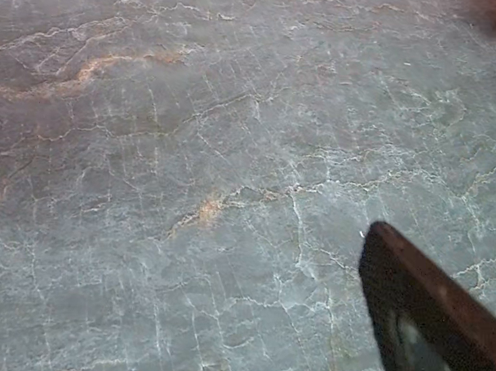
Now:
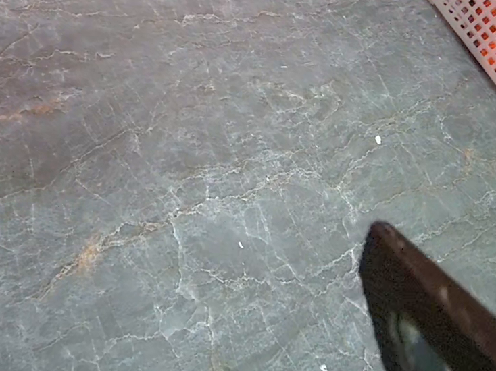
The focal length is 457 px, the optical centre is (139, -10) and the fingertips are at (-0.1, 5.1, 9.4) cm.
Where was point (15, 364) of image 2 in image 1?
[138, 300]
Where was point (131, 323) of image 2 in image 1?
[251, 287]
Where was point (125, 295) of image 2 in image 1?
[245, 258]
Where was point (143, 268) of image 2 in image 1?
[263, 235]
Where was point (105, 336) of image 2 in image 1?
[225, 294]
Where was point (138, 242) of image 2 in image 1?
[259, 208]
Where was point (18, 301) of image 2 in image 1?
[141, 239]
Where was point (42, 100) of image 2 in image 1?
[165, 49]
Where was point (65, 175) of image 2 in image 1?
[187, 126]
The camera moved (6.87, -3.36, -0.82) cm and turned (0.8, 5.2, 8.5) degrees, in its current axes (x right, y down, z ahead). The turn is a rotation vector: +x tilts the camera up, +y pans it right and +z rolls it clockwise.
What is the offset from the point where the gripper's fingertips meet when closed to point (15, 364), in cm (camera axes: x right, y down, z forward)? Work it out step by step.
In image 1: (138, 300)
Lens distortion: small
Corrected for the turn = (138, 300) rotated by (-0.8, -5.2, -8.5) degrees = (143, 309)
Disparity in x = 143 - 15 = 128 px
Pixels from centre = 143 - 139 = 4 px
Depth = (focal length · move right - pixels from centre · move ahead) / disparity = (457 · 6.87 - 4 · (-0.82)) / 128 = (3139.59 - (-3.28)) / 128 = 3142.87 / 128 = 24.6 cm
Right of the camera ≈ -6.6 cm
Down from the camera ≈ 18.9 cm
Offset = (right, down, depth) - fingertips = (-6.6, 18.9, 24.6) - (-0.1, 5.1, 9.4) = (-6.5, 13.8, 15.2) cm
Between the fingers? no
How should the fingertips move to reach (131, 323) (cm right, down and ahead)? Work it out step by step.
In image 1: (251, 287)
Lens distortion: small
Corrected for the turn = (251, 287) rotated by (-0.8, -5.2, -8.5) degrees = (251, 273)
Disparity in x = 251 - 131 = 120 px
Pixels from centre = 251 - 139 = 112 px
Depth = (focal length · move right - pixels from centre · move ahead) / disparity = (457 · 6.87 - 112 · (-0.82)) / 120 = (3139.59 - (-91.84)) / 120 = 3231.43 / 120 = 26.9 cm
Right of the camera ≈ -0.5 cm
Down from the camera ≈ 18.4 cm
Offset = (right, down, depth) - fingertips = (-0.5, 18.4, 26.9) - (-0.1, 5.1, 9.4) = (-0.4, 13.3, 17.5) cm
Between the fingers? no
